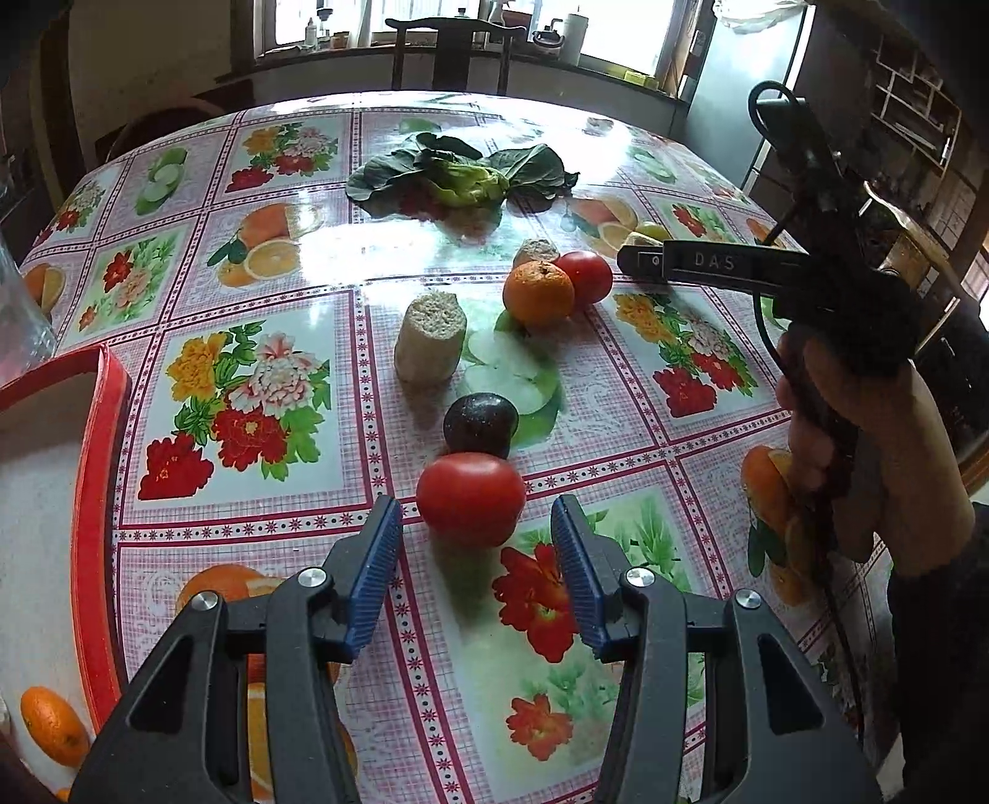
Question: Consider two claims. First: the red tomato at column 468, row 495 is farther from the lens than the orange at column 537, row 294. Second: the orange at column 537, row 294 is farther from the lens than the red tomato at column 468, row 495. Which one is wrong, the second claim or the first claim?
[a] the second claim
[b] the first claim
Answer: [b] the first claim

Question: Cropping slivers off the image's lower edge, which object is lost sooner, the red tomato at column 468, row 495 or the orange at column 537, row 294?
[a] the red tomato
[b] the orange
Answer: [a] the red tomato

